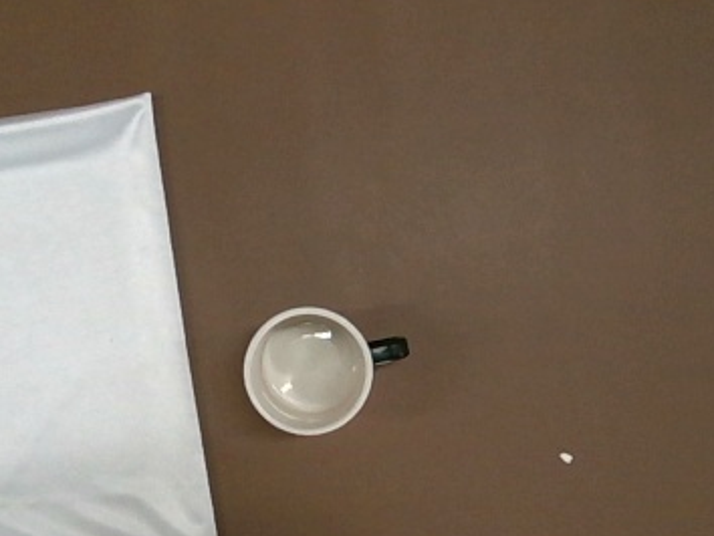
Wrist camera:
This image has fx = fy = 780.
depth at the spot at pixel (x=87, y=238) ... 65.5 centimetres.
the spot at pixel (x=487, y=462) depth (from camera) ... 65.6 centimetres.
est. distance the spot at pixel (x=87, y=238) to the spot at pixel (x=406, y=248) ... 27.0 centimetres.
the spot at pixel (x=408, y=434) camera distance ... 65.6 centimetres.
